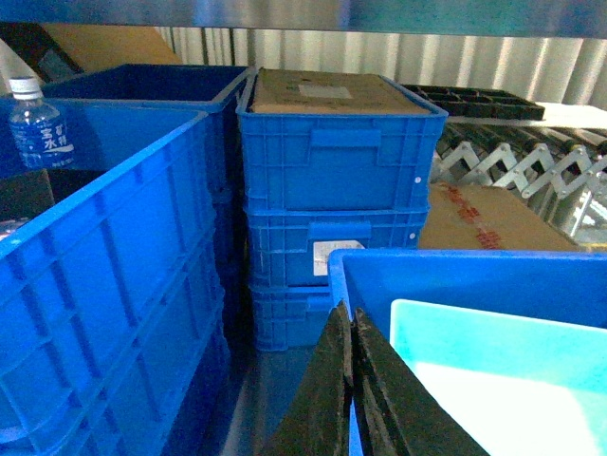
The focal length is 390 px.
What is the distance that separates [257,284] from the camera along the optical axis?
70.4 centimetres

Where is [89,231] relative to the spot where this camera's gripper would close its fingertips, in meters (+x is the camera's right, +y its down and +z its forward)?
(-0.189, -0.027, 0.207)

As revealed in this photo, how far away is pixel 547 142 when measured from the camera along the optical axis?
3.758 feet

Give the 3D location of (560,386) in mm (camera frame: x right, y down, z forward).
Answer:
(339, 205, 522)

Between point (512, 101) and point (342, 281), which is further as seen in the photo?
point (512, 101)

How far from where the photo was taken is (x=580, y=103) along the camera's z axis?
1677 millimetres

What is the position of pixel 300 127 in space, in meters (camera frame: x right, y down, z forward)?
(-0.019, -0.162, 0.569)

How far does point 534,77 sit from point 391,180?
1403 millimetres

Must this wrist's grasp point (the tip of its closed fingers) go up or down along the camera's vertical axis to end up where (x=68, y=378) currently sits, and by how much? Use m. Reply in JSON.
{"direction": "down", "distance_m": 0.086}

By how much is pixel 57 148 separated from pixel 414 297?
528 millimetres

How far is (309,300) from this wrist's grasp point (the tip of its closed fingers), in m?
0.627

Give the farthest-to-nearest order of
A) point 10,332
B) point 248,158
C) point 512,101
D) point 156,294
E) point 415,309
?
point 512,101 → point 248,158 → point 415,309 → point 156,294 → point 10,332

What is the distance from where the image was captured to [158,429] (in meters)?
0.450

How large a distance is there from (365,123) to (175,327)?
0.395 meters

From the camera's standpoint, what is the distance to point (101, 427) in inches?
13.28

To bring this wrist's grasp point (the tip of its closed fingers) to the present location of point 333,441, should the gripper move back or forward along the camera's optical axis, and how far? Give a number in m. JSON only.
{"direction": "back", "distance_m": 0.039}

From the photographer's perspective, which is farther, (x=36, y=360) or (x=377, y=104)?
(x=377, y=104)

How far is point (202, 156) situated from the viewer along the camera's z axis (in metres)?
0.558

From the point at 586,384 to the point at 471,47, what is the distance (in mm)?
1510

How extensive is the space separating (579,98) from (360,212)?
1601 mm

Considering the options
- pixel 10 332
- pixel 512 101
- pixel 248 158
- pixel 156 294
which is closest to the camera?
pixel 10 332

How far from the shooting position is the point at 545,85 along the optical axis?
166.1 centimetres

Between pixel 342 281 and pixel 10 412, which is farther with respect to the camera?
pixel 342 281

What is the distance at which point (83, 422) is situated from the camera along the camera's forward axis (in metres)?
0.313

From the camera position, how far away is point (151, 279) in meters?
0.422

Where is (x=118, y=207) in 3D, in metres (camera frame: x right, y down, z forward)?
(-0.176, -0.026, 0.344)

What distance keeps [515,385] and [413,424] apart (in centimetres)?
55.5
